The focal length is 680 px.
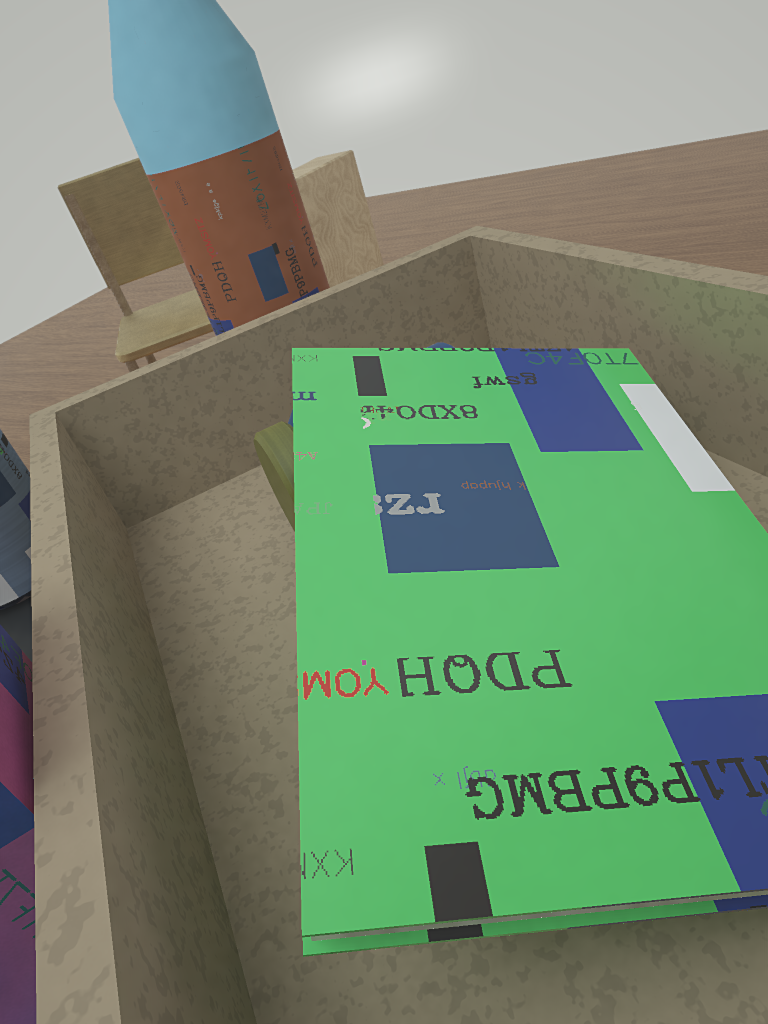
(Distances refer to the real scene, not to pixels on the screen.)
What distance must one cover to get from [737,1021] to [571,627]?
8.3 centimetres

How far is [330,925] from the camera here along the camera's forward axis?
113 millimetres

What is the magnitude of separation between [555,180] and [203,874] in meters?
4.395

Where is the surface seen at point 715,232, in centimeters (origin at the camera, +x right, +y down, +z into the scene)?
(127.7, -107.7, 262.5)

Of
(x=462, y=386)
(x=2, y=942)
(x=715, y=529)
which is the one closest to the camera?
(x=2, y=942)

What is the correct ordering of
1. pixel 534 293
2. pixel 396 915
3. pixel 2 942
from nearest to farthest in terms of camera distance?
pixel 396 915, pixel 2 942, pixel 534 293

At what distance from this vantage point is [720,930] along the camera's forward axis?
149 millimetres

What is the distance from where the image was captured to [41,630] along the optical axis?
18.3cm

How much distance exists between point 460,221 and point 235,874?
4.005 m

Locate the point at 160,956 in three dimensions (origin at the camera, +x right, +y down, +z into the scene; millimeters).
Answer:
(-41, 81, 124)

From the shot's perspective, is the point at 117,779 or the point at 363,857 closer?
the point at 363,857

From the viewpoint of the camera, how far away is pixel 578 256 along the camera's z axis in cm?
30.3

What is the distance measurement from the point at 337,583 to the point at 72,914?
0.279 feet

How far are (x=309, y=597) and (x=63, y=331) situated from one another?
15.279ft

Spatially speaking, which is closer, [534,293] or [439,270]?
[534,293]

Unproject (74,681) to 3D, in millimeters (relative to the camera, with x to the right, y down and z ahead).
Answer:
(-74, 40, 162)

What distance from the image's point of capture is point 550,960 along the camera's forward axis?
0.153m

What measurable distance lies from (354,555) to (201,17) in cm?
29.3

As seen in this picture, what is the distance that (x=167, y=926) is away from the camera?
135 mm

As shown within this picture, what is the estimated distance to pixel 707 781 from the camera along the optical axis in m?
0.137

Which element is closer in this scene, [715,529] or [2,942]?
[2,942]

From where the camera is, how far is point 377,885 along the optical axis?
11.8 centimetres

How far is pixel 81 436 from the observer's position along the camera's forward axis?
33.5 centimetres
